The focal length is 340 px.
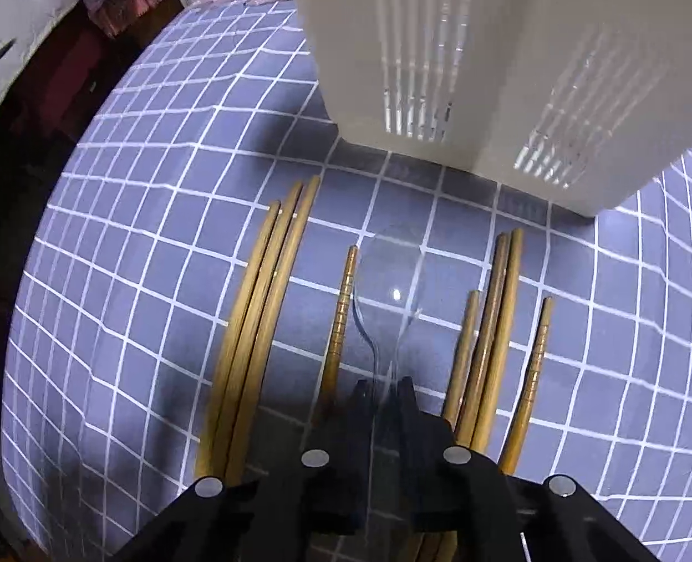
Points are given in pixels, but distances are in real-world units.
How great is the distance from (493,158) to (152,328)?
0.164 meters

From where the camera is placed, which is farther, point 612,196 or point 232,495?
point 612,196

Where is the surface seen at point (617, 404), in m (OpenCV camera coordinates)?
(0.115, 0.051, 0.104)

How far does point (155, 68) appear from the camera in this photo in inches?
7.99

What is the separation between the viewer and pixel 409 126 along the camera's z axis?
0.361ft

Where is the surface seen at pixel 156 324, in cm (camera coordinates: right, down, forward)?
(-9.1, 1.9, 14.5)

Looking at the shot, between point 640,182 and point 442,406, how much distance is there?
0.354 ft

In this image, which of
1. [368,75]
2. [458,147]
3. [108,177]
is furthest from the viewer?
[108,177]

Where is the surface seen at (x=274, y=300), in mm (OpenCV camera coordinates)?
(-28, 7, 134)

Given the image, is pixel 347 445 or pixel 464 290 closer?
pixel 347 445

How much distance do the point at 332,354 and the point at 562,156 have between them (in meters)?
0.109

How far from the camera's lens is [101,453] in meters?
0.134

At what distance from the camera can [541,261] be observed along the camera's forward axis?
0.410 feet

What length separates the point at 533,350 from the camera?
0.117m

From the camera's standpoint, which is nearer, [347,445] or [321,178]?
[347,445]

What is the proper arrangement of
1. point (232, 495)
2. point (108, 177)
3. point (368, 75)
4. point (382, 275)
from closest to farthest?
point (232, 495), point (368, 75), point (382, 275), point (108, 177)

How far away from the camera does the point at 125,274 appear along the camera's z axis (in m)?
0.155

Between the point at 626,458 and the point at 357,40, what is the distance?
0.187 meters

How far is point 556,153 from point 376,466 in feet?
0.421

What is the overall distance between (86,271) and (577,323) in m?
0.257

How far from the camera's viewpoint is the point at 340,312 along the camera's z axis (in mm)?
132

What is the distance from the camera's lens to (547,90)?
0.065 metres

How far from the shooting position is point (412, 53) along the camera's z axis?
73 millimetres
